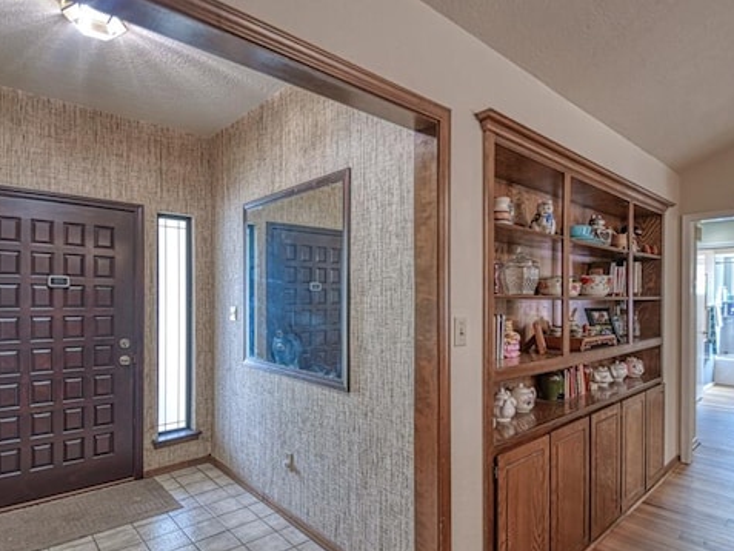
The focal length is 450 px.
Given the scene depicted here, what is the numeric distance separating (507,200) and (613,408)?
1.50 m

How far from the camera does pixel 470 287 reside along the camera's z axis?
1.79 m

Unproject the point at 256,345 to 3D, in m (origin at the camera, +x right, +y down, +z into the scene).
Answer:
(-0.78, 0.50, 3.22)

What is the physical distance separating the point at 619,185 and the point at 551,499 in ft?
6.35

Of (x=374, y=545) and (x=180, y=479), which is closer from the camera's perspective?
(x=374, y=545)

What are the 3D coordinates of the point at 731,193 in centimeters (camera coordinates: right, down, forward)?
(293, -66, 354)

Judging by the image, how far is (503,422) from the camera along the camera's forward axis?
217cm

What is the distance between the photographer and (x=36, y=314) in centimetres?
315

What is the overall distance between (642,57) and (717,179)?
212cm

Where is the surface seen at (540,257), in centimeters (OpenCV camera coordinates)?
(108, -11, 275)

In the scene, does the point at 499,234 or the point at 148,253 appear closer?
the point at 499,234

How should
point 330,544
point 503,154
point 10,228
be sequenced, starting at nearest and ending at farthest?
point 503,154 → point 330,544 → point 10,228

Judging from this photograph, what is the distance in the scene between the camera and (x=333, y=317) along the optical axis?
2.52 metres

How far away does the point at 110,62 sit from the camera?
2701 mm

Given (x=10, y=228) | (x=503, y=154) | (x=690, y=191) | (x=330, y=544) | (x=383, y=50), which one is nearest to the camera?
(x=383, y=50)

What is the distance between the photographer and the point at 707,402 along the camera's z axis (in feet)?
18.7

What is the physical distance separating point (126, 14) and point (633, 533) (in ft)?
11.1

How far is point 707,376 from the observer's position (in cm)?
655

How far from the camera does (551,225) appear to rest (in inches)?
93.3

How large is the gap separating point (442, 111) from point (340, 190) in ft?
2.93

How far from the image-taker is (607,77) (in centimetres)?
229

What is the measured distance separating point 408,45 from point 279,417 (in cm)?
228

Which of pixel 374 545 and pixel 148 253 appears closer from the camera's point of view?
pixel 374 545
